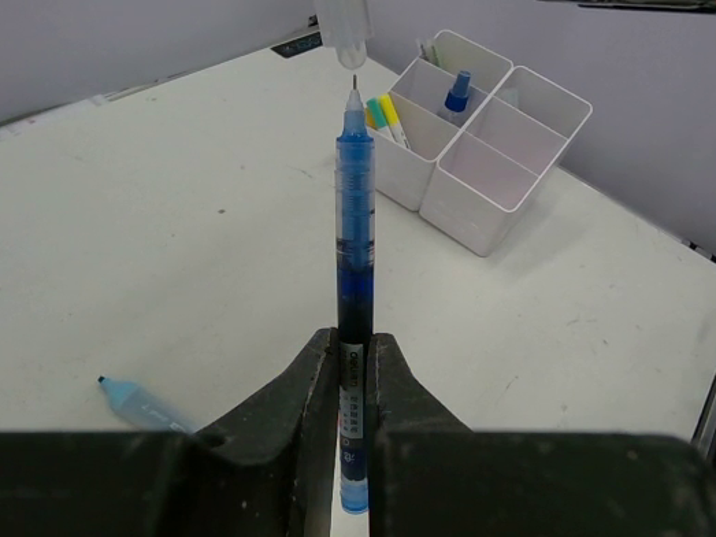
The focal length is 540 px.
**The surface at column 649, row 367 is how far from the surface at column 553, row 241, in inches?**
approx 6.8 inches

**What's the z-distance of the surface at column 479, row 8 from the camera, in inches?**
About 28.9 inches.

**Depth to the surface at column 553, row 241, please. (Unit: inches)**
It's about 24.1 inches away.

